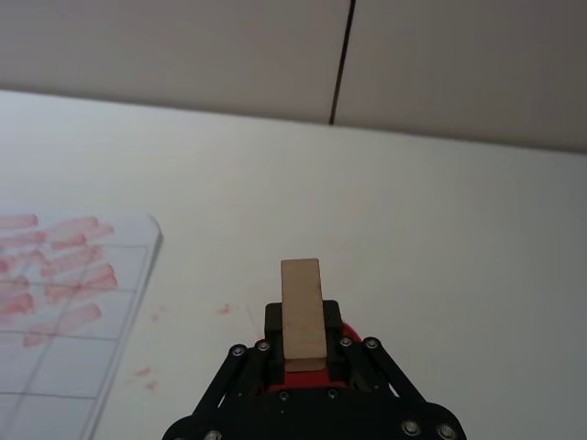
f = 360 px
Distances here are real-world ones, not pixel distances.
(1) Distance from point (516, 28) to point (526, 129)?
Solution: 11.3 centimeters
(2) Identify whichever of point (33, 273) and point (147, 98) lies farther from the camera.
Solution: point (147, 98)
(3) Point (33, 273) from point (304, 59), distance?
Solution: 29.4 centimeters
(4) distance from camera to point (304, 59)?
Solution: 35.5 centimeters
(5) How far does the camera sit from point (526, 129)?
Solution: 39.2 centimeters
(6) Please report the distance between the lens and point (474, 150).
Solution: 38.8 centimeters
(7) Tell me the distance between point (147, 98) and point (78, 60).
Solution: 7.4 centimeters
